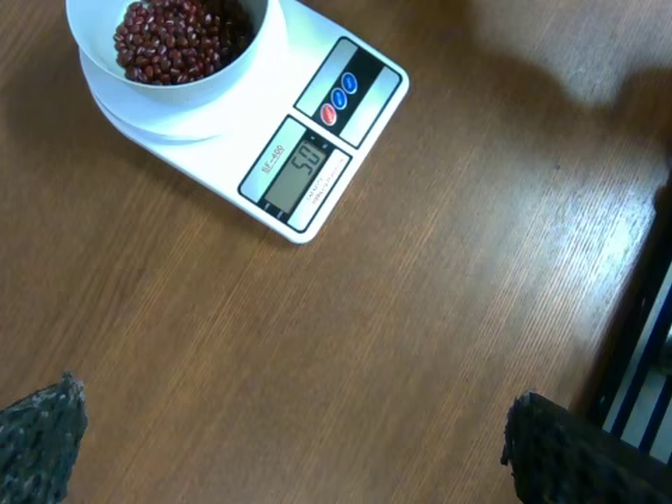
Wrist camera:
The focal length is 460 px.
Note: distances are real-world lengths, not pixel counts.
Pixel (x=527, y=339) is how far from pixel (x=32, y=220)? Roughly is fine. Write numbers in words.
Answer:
thirty-seven centimetres
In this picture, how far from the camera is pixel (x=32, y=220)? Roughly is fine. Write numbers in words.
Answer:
thirty-two centimetres
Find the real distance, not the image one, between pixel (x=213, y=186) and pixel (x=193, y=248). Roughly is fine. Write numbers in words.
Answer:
five centimetres
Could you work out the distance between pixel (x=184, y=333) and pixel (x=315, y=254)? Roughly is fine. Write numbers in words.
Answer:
eleven centimetres
